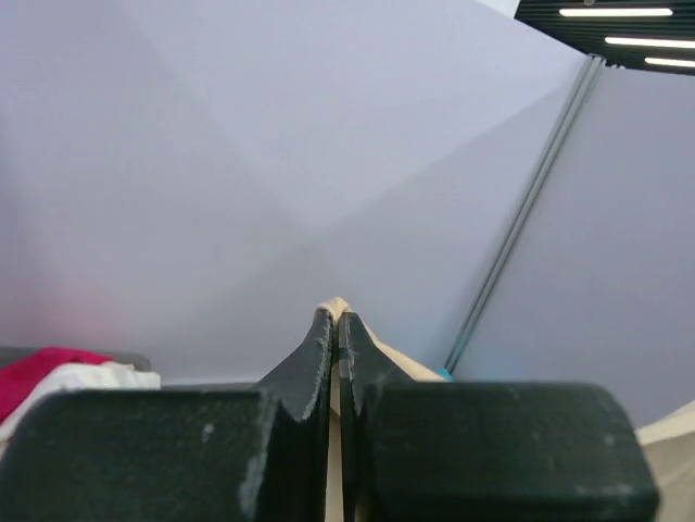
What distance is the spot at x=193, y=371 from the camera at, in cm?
~96.9 centimeters

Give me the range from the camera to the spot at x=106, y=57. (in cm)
~63.4 centimeters

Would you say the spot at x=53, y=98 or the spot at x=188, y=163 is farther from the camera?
The spot at x=188, y=163

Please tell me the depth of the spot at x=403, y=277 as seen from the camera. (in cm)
~108.3 centimeters

